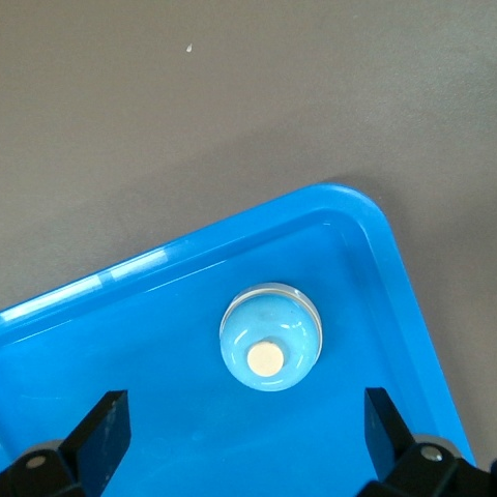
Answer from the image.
Q: For a 5.4 inches opening, is the light blue bell at column 270, row 337 narrow enough?
1. Yes 2. No
A: 1. Yes
Q: When you look at this picture and think about how far things are from the camera, which would you say is nearer, the blue tray at column 63, row 343 or the light blue bell at column 270, row 337?
1. the light blue bell 2. the blue tray
A: 1. the light blue bell
